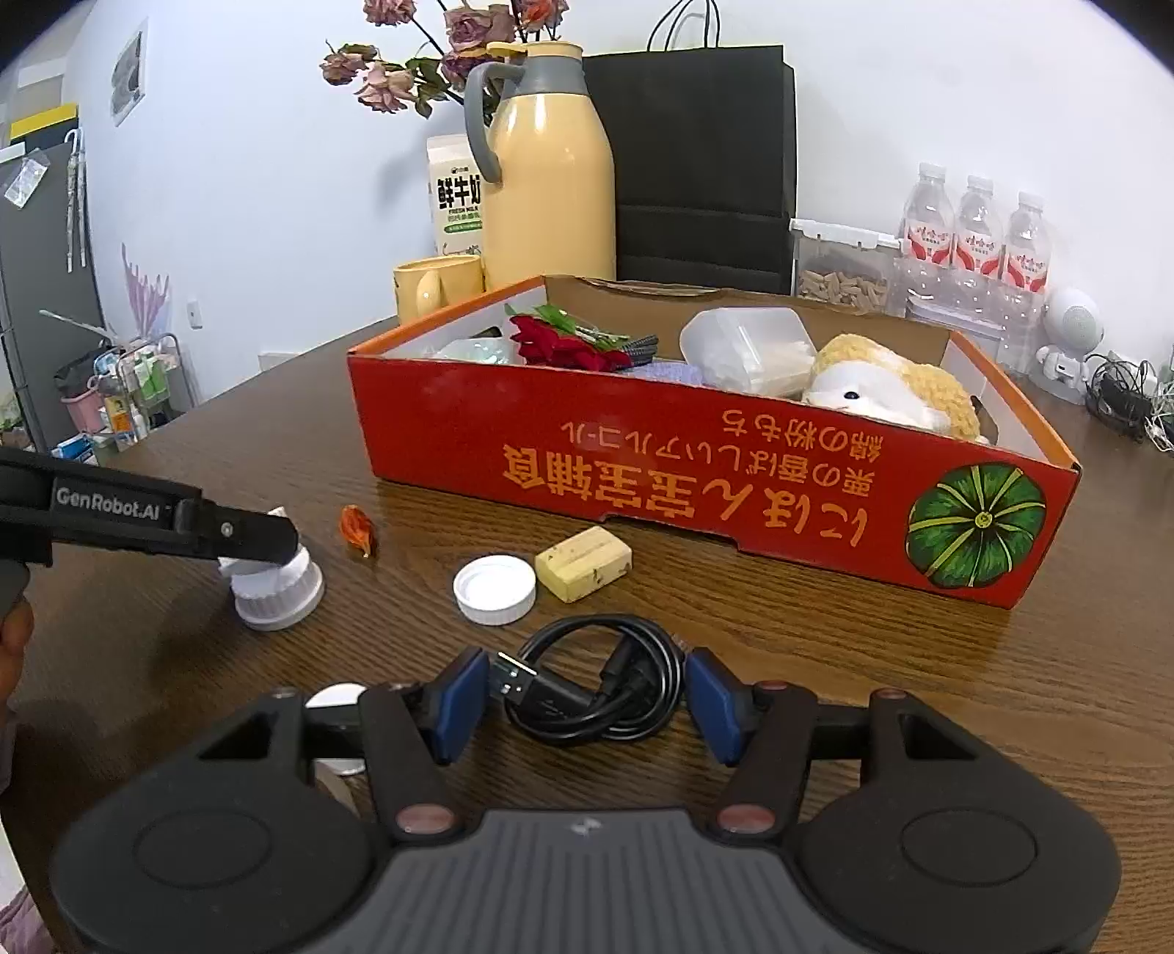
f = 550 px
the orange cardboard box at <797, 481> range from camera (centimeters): 19.2
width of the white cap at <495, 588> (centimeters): 3.1
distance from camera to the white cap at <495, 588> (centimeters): 19.6
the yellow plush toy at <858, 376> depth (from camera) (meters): 0.215
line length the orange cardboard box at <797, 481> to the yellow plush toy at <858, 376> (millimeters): 70
